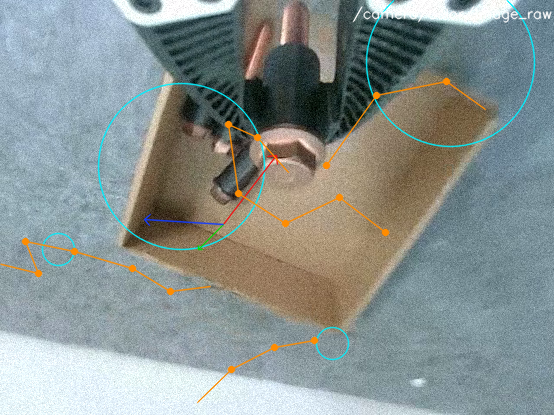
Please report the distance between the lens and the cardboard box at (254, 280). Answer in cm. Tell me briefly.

It's 25.4 centimetres away.

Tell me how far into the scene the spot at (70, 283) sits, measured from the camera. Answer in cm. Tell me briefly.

Estimated at 31.3 centimetres.

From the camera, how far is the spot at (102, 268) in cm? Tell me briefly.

Its depth is about 30.3 centimetres.

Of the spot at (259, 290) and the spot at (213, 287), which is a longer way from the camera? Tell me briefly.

The spot at (213, 287) lies farther out.

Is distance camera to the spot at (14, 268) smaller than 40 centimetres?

yes

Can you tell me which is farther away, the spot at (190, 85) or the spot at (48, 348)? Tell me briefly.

The spot at (48, 348) is the farther one.

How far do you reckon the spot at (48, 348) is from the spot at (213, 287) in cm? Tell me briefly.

16.4 centimetres

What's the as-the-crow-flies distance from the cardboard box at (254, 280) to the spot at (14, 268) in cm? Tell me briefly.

Looks like 19.9 centimetres.

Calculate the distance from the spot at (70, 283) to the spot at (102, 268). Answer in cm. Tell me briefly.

My estimate is 3.3 centimetres.

